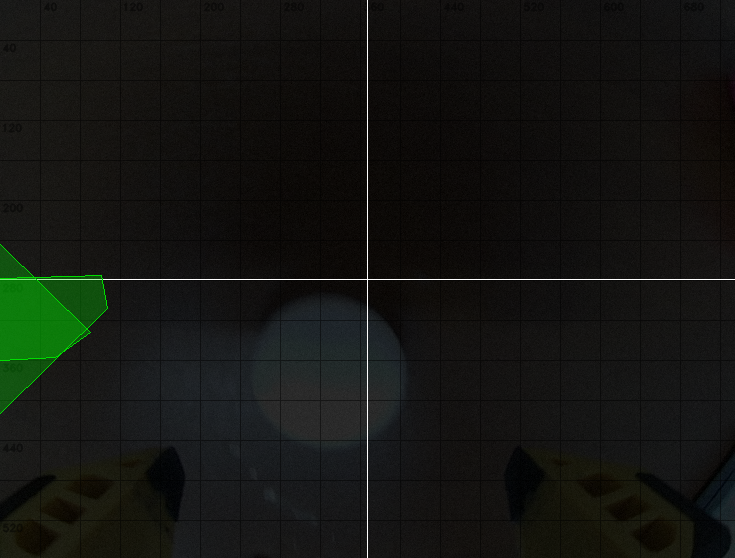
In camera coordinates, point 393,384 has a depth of 11.5 cm.
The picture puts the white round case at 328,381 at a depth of 11.3 cm.
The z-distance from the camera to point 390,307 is 12.8 cm.
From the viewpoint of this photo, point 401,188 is 11.8 cm away.
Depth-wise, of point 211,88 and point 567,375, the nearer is point 211,88.
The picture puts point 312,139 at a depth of 11.3 cm.
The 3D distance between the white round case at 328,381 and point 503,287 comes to 6.7 cm.
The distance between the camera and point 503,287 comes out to 12.7 cm.
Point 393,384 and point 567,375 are 8.0 cm apart.
